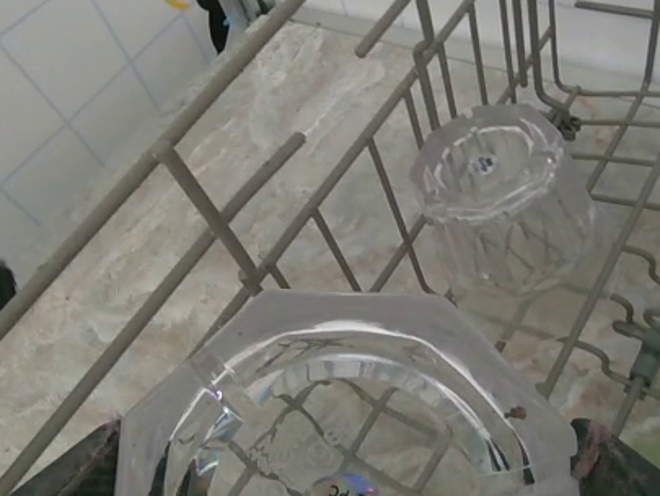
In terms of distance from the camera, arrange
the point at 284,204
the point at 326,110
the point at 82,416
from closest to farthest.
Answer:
the point at 82,416, the point at 284,204, the point at 326,110

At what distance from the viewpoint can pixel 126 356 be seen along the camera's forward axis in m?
0.44

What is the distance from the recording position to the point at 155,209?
0.52 m

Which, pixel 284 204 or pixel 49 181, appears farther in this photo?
pixel 49 181

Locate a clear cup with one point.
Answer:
(343, 485)

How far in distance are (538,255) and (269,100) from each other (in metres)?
0.35

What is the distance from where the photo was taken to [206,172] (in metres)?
0.53

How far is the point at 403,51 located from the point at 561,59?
131 millimetres

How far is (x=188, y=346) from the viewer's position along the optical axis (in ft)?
1.41

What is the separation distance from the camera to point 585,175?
40.8 cm

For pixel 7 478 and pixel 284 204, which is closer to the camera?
pixel 7 478

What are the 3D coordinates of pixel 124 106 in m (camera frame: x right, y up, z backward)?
(-0.206, 0.141, -0.634)

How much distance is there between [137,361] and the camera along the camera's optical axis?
43.7cm

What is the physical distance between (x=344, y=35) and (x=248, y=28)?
0.11m

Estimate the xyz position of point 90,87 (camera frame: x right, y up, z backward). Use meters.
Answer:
(-0.227, 0.152, -0.597)

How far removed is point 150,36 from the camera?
2.055ft

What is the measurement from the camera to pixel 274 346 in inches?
4.06

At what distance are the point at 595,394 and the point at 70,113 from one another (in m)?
0.50
